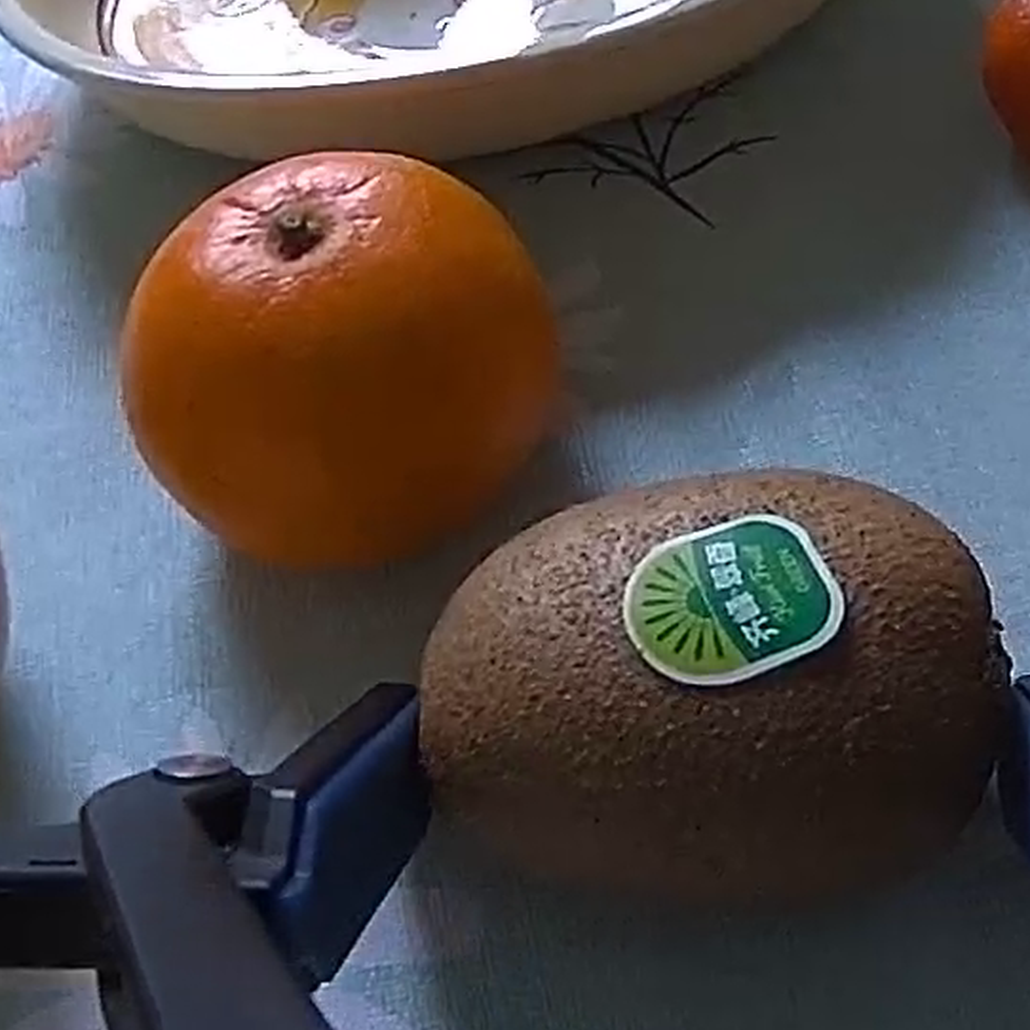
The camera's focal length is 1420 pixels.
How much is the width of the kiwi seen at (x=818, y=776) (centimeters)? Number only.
5.9
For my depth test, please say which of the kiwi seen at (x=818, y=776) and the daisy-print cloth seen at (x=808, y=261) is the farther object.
daisy-print cloth
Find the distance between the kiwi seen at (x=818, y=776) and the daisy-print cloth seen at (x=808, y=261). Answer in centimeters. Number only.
11.1
